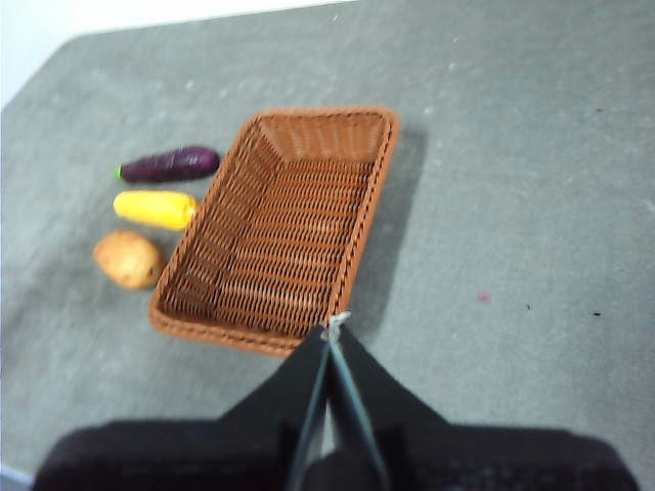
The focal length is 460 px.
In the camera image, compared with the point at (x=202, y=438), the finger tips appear higher.
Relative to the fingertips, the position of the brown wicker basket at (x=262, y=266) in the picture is higher.
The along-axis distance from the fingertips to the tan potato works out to 35.8 centimeters.
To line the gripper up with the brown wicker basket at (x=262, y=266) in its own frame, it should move 7.9 centimeters to the left and 13.0 centimeters down.
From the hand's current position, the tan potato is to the left.
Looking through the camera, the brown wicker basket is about 49.7 centimeters away.
